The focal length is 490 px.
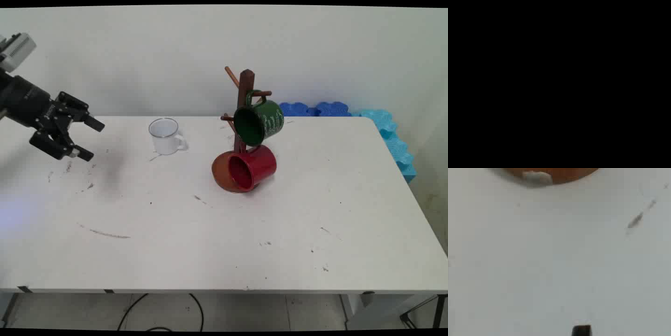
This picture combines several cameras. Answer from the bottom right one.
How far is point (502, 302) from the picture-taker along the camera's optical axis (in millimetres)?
436

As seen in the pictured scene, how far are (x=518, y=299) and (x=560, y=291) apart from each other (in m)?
0.037

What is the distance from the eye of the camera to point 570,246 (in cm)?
45.8

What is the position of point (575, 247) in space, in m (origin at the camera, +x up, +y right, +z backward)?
(0.004, 0.015, -0.456)

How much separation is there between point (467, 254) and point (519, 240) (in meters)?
0.048

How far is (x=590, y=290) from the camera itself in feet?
1.426

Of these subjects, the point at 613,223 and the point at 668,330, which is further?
the point at 613,223

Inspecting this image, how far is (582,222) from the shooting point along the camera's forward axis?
1.538 feet

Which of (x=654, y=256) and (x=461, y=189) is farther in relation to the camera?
(x=461, y=189)

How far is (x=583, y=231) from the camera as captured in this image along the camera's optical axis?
18.28 inches

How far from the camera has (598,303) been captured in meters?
0.427

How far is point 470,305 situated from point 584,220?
0.131 m

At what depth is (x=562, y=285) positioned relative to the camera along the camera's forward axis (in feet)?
1.439

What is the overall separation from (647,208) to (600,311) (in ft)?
0.382

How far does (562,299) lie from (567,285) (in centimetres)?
1.3

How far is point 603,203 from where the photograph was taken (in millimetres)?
478

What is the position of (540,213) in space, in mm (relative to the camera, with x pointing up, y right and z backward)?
(36, -17, -477)

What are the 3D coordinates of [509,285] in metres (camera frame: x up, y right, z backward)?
(-0.030, -0.044, -0.443)

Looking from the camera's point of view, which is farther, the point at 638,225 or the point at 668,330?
the point at 638,225

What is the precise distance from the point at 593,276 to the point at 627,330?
0.060 meters

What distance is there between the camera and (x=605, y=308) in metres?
0.425
